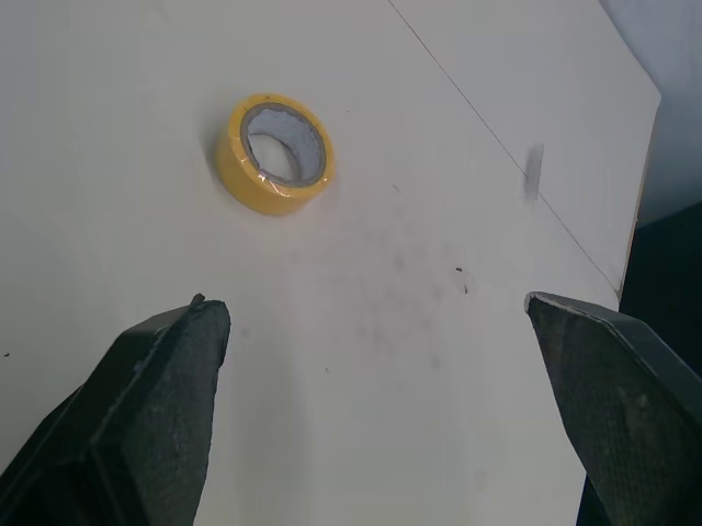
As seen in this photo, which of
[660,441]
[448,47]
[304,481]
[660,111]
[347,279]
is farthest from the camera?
[660,111]

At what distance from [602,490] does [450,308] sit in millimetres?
154

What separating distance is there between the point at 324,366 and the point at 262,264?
47 millimetres

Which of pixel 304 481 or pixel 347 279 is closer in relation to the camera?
pixel 304 481

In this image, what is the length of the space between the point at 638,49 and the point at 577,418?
667 mm

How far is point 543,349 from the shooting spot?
0.313ft

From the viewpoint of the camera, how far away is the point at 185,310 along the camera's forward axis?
0.083m

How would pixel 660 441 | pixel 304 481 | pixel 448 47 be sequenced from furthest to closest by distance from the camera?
1. pixel 448 47
2. pixel 304 481
3. pixel 660 441

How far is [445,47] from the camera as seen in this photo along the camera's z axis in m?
0.303

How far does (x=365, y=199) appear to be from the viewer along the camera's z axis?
0.702 ft

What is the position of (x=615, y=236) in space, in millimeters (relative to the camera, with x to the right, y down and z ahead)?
(232, -25, 377)

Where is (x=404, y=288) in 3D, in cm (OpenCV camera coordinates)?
(2.6, 1.2, 21.2)

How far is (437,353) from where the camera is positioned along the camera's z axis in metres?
0.211

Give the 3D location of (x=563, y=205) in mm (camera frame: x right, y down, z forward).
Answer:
(166, -46, 337)

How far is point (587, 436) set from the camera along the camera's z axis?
0.253 ft

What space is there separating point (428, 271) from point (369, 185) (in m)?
0.054

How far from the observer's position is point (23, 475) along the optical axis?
54mm

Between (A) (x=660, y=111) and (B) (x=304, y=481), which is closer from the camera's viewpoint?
(B) (x=304, y=481)

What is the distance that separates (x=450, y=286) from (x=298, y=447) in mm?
118

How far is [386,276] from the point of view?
0.208m

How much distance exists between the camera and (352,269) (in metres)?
0.197

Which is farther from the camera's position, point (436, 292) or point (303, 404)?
point (436, 292)

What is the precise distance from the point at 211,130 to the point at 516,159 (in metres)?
0.227
